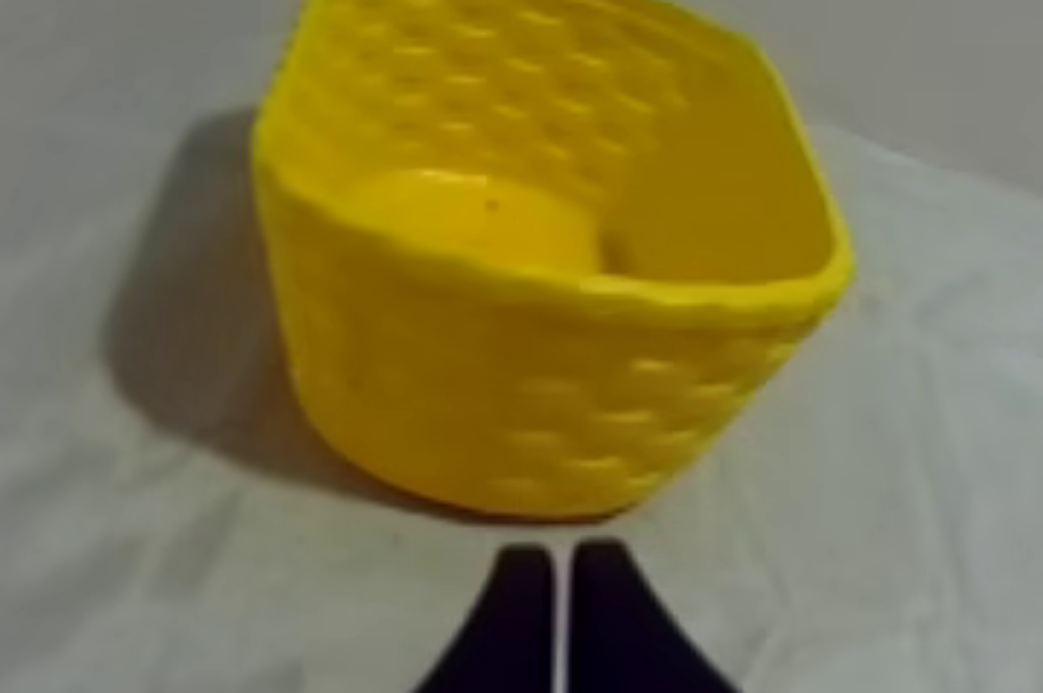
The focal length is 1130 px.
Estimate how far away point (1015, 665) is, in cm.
38.7
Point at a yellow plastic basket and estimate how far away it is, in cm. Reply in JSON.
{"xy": [639, 219], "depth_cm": 51.5}
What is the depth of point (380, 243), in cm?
29.8
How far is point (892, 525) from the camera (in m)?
0.433
